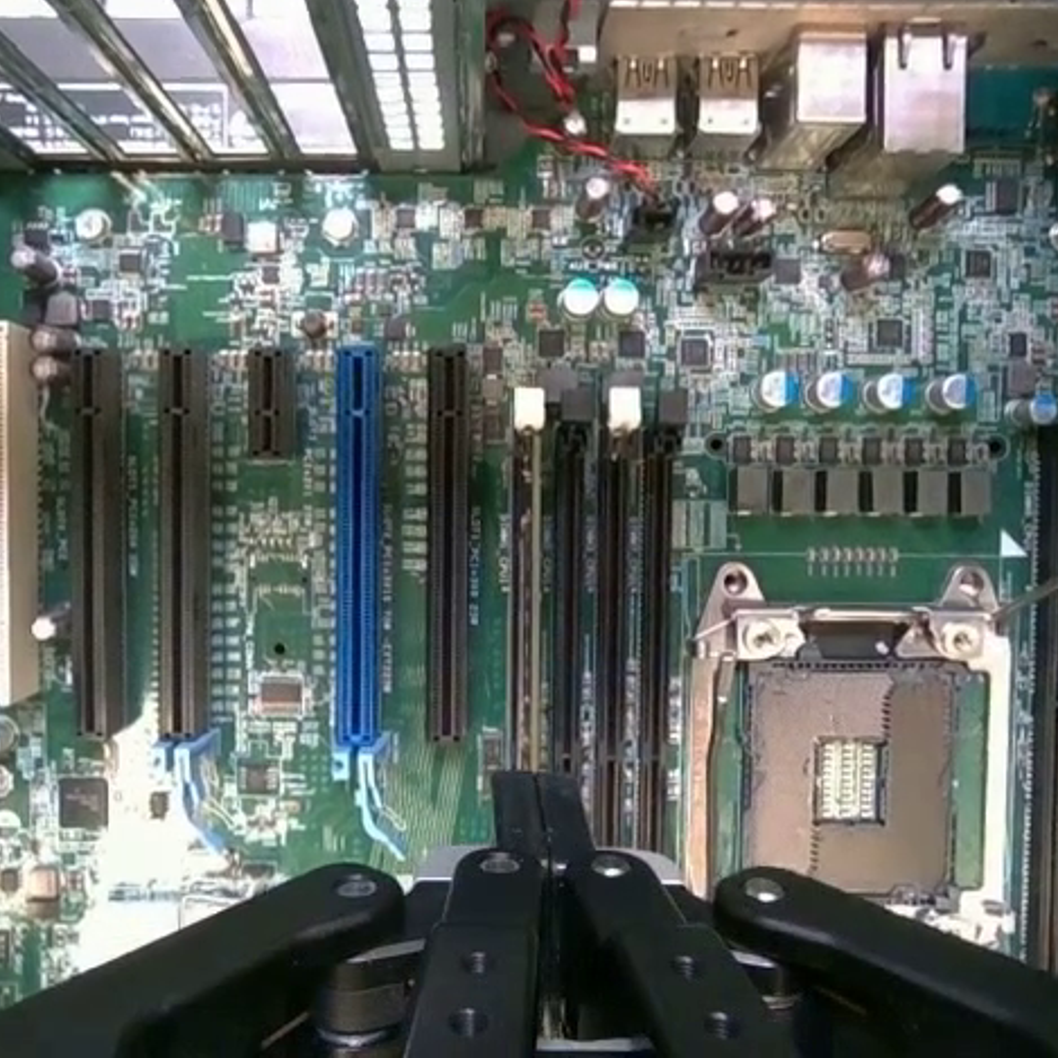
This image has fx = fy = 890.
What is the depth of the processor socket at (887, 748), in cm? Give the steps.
Real size: about 7.8 cm
Edge pixels: (686, 748), (1009, 748)
Apparent size = 1009 - 686 = 323 px
Distance from the camera = focal length * real size / apparent size = 890 * 7.8 / 323 = 21.5 cm
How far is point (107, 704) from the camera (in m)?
0.204
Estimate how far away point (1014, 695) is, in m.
0.210
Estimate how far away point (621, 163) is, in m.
0.184
